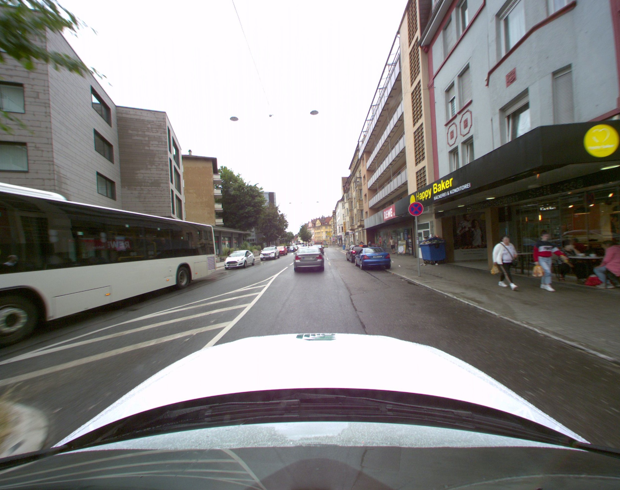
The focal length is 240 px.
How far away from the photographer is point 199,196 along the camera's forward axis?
4310 centimetres

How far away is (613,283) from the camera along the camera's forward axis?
20.0ft

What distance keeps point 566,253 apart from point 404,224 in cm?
1595

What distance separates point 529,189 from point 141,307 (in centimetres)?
1312

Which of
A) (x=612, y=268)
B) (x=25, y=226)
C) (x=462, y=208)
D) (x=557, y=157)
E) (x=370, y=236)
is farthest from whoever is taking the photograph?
(x=370, y=236)

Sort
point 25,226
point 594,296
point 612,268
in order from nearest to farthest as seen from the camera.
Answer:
point 594,296, point 612,268, point 25,226

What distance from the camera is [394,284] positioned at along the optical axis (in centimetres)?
867

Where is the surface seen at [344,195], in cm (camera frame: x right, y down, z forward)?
(893, -1268, 6196)

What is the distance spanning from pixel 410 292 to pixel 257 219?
50999 millimetres

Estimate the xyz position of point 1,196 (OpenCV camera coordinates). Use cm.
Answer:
(-586, -92, 459)

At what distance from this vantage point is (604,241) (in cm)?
609

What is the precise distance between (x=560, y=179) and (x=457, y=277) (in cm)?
410

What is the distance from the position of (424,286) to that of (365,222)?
2522 centimetres

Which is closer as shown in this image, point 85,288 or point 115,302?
point 85,288

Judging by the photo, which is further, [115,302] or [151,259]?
[151,259]

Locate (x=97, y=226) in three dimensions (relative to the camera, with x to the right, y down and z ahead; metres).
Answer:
(-7.74, -0.67, 8.76)

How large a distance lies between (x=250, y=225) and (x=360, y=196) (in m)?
27.3

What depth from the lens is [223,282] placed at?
11039 millimetres

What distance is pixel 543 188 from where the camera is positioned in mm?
7160

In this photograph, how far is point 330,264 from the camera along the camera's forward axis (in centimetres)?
1757

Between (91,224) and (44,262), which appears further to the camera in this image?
(91,224)

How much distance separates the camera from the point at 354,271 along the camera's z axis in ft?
42.8

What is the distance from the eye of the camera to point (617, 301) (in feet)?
16.1
